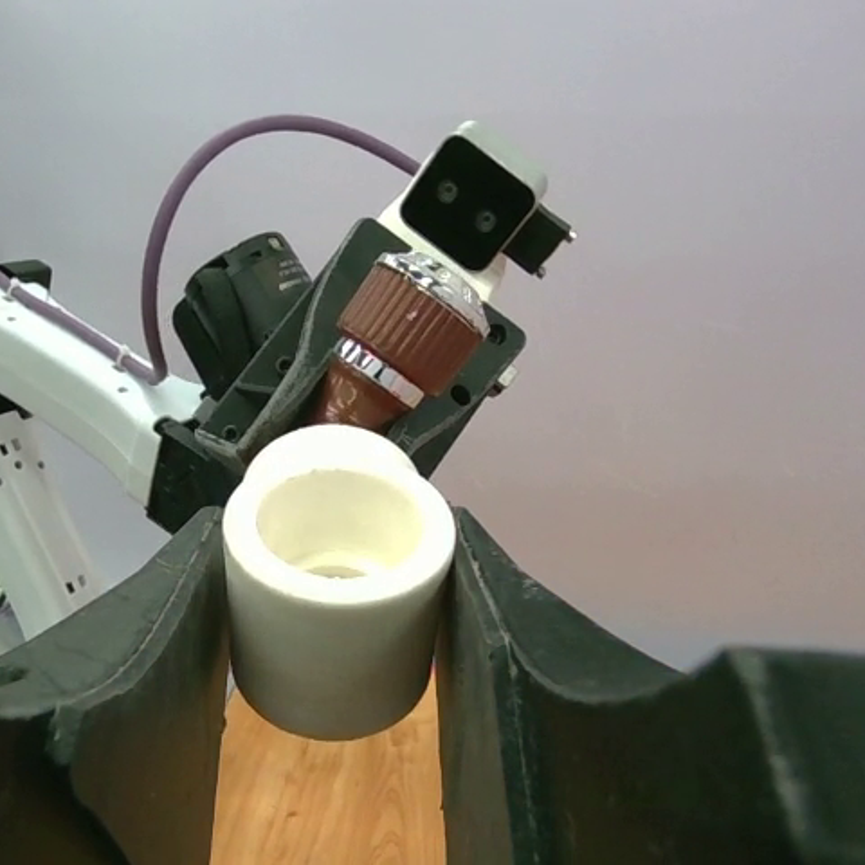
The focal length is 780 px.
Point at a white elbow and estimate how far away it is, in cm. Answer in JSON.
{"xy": [336, 597], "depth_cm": 10.6}
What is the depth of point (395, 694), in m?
0.117
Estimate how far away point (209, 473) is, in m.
0.373
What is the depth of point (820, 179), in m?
0.640
